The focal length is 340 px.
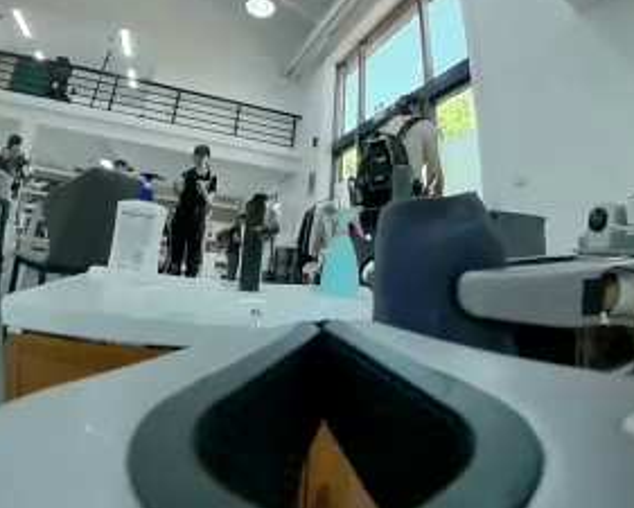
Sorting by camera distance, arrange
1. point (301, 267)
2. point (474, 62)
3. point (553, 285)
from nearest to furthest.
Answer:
point (553, 285) → point (474, 62) → point (301, 267)

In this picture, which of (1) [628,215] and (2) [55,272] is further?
(2) [55,272]

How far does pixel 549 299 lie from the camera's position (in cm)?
16.6

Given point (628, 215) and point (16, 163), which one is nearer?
point (628, 215)

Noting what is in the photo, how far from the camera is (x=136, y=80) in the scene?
5.337m

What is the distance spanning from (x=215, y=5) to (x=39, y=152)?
193.08 inches

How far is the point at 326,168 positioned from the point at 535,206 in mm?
3919

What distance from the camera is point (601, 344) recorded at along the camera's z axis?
184mm

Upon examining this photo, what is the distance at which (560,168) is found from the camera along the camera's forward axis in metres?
2.131

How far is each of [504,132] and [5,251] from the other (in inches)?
134.41

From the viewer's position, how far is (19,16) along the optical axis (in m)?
4.496

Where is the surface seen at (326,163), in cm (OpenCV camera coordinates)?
(16.3, -155.9, 577.4)

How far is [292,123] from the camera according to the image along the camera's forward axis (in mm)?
6662

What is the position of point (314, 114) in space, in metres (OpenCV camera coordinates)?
(-0.038, -2.663, 6.120)

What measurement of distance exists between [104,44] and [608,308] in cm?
796.5

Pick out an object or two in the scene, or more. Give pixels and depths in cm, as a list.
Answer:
- cabinet (68, 364): 26.4 cm

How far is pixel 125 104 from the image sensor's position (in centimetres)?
539.4

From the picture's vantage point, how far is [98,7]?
4.969 meters
